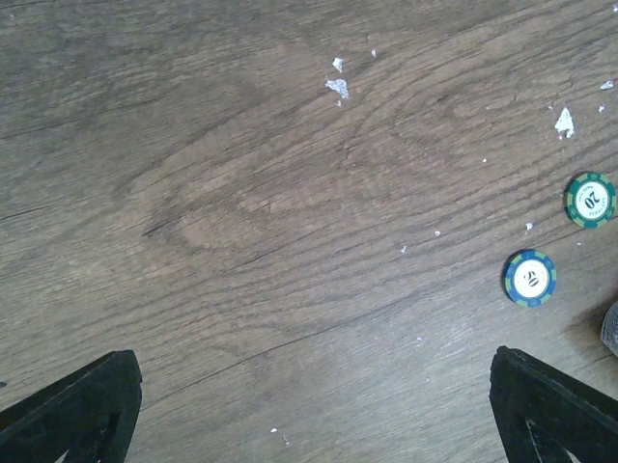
(1) Is the green-rimmed chip seen at [590, 200] lost if only the right half of the frame is kept?
A) no B) yes
Solution: A
(2) In the camera view, which side of the green-rimmed chip seen at [590, 200], left or right, faces toward the gripper?
A) right B) left
Solution: B
(3) Plotting raw top-origin pixel (x, y) centers on a standard y-up chart, which point sits nearer the chart's bottom, the green-rimmed chip seen at [590, 200] or the blue-rimmed chip seen at [529, 278]?
A) the green-rimmed chip B) the blue-rimmed chip
Solution: A
